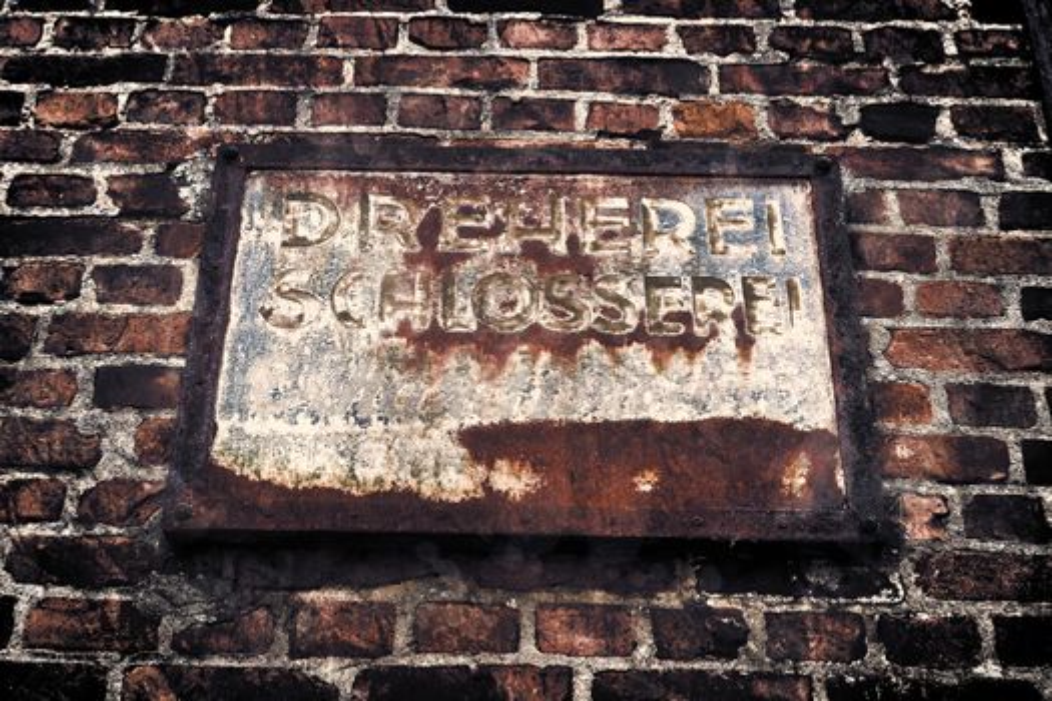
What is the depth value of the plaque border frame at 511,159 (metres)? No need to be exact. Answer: The camera is 1.99 metres from the plaque border frame at 511,159.
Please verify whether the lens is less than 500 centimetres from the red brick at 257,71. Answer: Yep
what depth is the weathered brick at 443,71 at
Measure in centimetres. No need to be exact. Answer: Somewhere near 206 centimetres.
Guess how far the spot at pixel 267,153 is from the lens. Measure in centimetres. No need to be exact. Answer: The depth is 199 centimetres.
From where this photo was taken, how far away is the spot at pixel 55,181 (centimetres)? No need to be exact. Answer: Somewhere near 200 centimetres.
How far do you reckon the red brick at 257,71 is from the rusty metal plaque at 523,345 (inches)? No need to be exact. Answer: It's about 23 inches.
